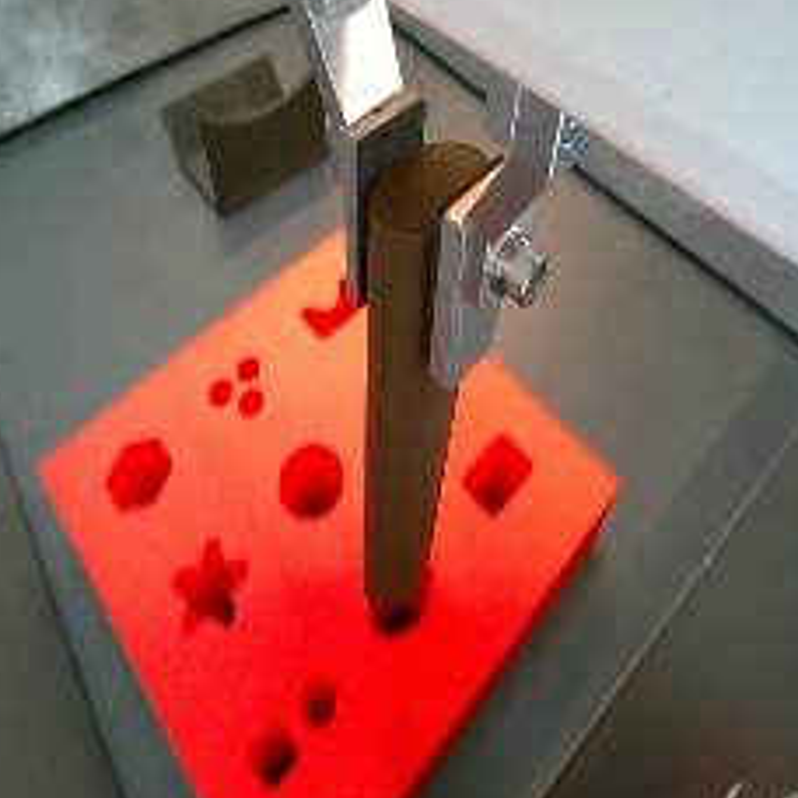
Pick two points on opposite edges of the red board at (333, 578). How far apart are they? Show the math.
True size ≈ 23.2 cm
Opposite edges: (141, 386), (467, 712)
Apparent size = √((467 − 141)² + (712 − 386)²) = 461 px
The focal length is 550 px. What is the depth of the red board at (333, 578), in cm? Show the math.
Distance from the camera = focal length × true size / apparent size = 550 × 23.2 / 461 = 27.7 cm
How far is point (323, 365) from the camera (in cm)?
33.6
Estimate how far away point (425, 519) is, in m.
0.200
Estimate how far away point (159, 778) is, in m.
0.275
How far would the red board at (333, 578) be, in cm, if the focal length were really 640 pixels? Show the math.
Distance from the camera = focal length × true size / apparent size = 640 × 23.2 / 461 = 32.2 cm
